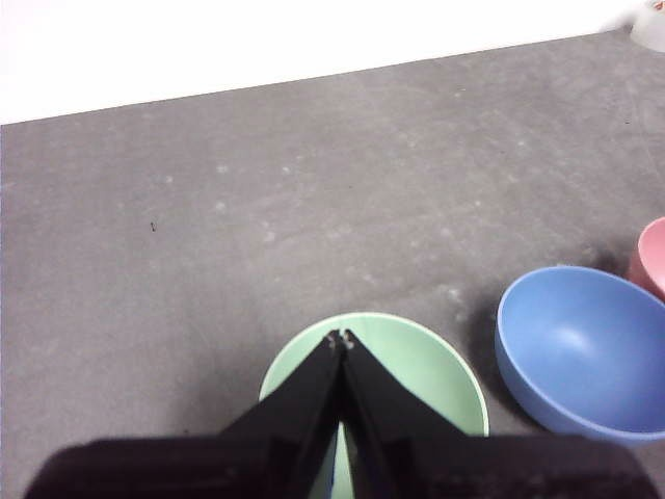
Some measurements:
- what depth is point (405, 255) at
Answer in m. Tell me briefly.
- 0.518 m or so.
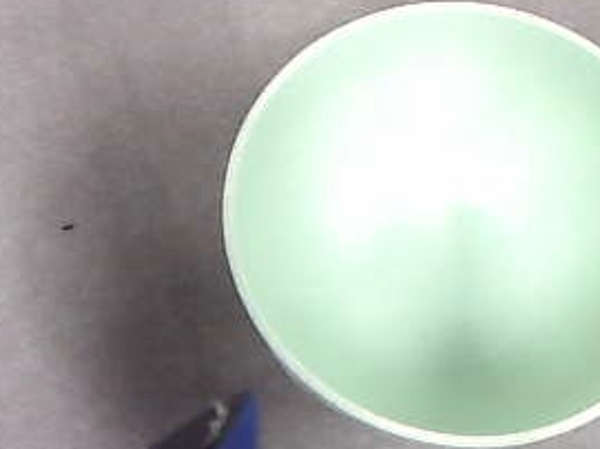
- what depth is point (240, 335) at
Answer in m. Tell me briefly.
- 0.376 m or so.
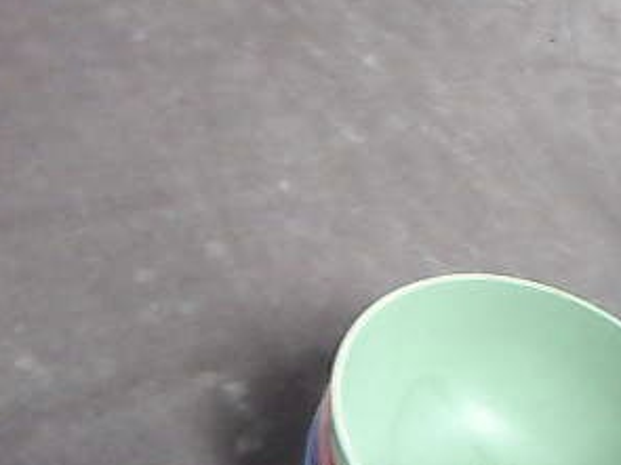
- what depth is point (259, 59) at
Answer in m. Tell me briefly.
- 0.651 m or so.
